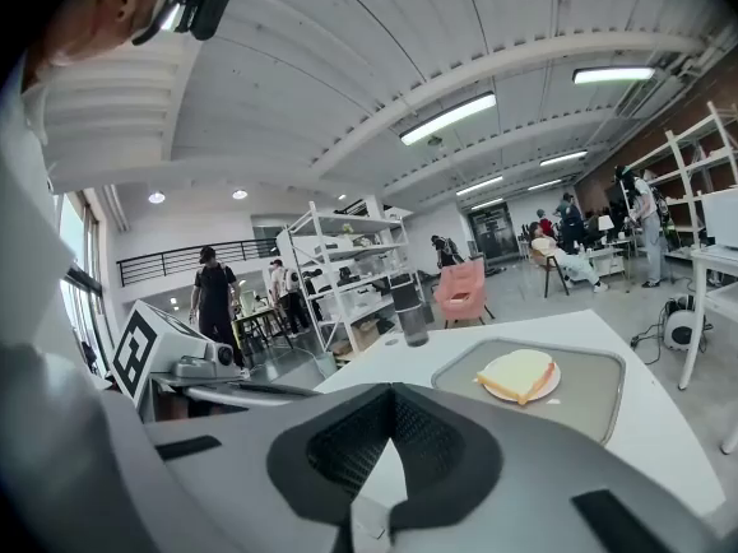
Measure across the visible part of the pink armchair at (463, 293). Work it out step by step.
True size ≈ 63.7 cm
Opposite edges: (436, 299), (485, 290)
Apparent size = √((485 − 436)² + (299 − 290)²) = 50 px
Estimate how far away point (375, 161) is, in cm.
308.9
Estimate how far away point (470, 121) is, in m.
2.43
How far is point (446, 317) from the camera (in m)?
2.40
